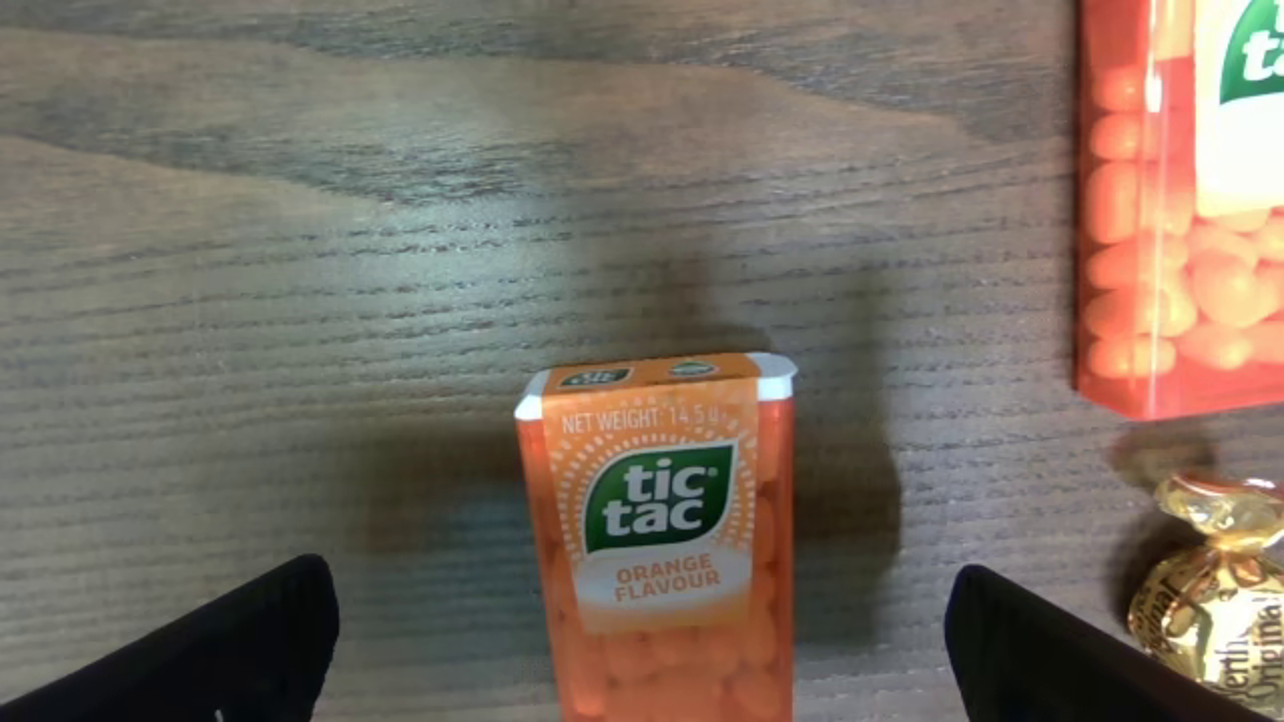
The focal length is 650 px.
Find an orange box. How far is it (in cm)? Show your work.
Pixel: (657, 438)
Opposite edges: (536, 537), (791, 537)
Span in pixels = 791 - 536 = 255 px
Actual span: about 3.7 cm
Depth = focal length * actual span / span in pixels = 650 * 3.7 / 255 = 9.4 cm
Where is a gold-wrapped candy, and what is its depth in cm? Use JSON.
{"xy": [1206, 612], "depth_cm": 10.2}
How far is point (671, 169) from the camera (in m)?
0.096
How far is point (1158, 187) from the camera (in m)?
0.088
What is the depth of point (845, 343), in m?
0.103
